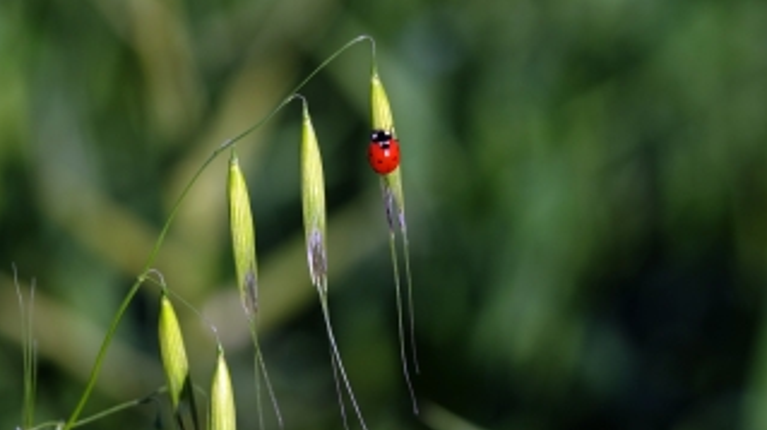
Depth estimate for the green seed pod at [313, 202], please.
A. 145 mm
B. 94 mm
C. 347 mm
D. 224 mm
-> C. 347 mm
